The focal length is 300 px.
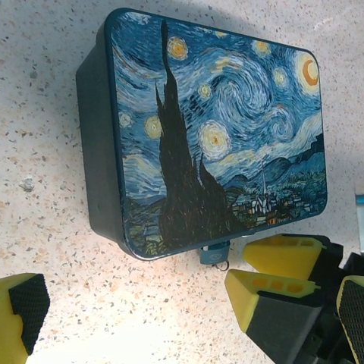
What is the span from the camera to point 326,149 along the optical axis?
1.203 feet

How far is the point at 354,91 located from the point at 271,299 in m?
0.353

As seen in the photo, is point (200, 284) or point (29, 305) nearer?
point (29, 305)

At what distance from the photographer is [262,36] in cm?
30.8

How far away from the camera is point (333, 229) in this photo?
37.1 cm

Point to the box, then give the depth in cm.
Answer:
(209, 129), 17.3 cm

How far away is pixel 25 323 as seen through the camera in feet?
0.274

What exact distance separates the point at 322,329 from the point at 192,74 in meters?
0.174

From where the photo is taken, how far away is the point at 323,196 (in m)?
0.233

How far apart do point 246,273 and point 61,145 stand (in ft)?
0.519

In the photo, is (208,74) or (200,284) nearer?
(208,74)

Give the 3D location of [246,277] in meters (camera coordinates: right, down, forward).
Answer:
(0.046, 0.068, 0.209)

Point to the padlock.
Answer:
[214, 254]

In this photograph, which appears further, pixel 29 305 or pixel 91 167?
pixel 91 167

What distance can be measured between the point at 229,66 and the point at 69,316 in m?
0.196

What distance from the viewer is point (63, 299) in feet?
0.654

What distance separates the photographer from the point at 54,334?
196mm

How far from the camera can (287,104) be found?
0.692 feet

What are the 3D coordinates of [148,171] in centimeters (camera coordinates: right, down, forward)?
(-1.7, -0.5, 15.2)
